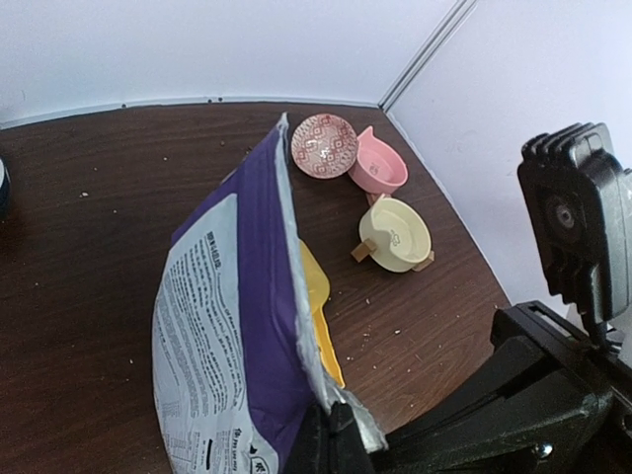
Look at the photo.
Q1. Calculate the distance from the spot at pixel column 425, row 185 to the spot at pixel column 46, row 281.
1) 388 mm
2) 760 mm
3) 198 mm
4) 101 mm
A1. 2

Q2. the depth at the spot at pixel column 533, row 266?
1) 1298 mm
2) 686 mm
3) 363 mm
A2. 2

Q3. I'd like to know which is nearer the camera: the spot at pixel column 232, row 321 or the spot at pixel column 506, row 119.
1) the spot at pixel column 506, row 119
2) the spot at pixel column 232, row 321
A3. 2

